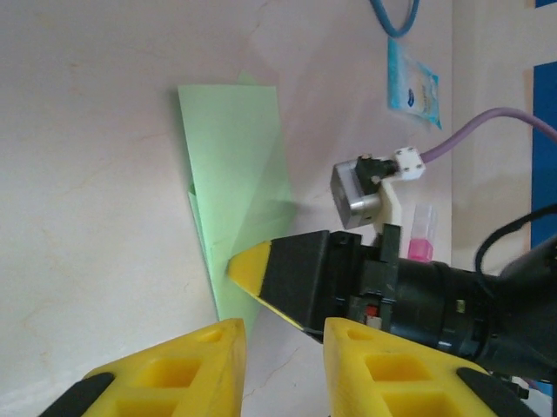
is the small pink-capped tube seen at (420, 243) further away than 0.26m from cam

yes

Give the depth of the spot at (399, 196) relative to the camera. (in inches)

about 18.4in

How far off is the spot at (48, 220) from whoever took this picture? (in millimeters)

about 154mm

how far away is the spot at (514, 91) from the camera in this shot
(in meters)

about 0.671m

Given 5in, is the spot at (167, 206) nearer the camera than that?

no

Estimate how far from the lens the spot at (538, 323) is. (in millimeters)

about 151mm

